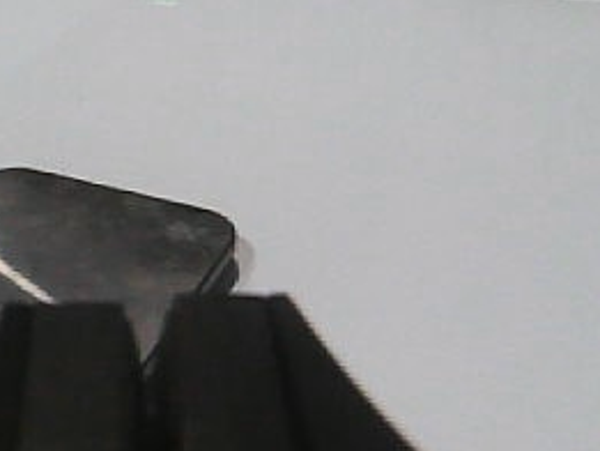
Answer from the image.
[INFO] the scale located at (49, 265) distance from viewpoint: 484 millimetres.
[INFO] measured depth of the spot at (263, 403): 96 millimetres.
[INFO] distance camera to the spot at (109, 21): 828 millimetres.
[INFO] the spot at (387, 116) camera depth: 713 millimetres.
